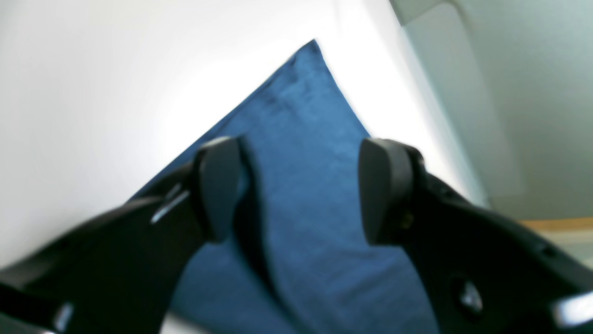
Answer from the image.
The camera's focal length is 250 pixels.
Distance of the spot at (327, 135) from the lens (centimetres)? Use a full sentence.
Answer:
From where the picture was taken, the spot at (327, 135) is about 32.6 cm away.
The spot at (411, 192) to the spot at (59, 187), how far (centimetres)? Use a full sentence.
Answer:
Taking depth into account, the spot at (411, 192) and the spot at (59, 187) are 20.7 cm apart.
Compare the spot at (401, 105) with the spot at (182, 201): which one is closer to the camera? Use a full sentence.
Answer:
The spot at (401, 105) and the spot at (182, 201) differ in depth, and the closer of them is the spot at (182, 201).
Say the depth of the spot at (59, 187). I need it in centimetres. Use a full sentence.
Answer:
From the lens, the spot at (59, 187) is about 16.0 cm away.
